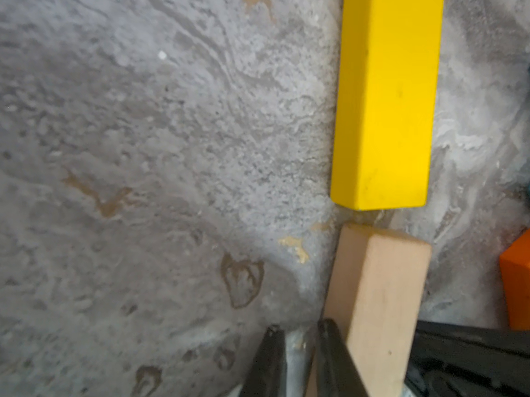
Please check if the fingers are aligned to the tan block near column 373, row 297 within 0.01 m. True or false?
false
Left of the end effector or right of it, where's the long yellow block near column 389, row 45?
right
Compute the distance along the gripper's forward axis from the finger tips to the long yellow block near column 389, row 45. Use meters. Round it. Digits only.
0.03
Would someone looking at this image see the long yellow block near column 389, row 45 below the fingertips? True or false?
false
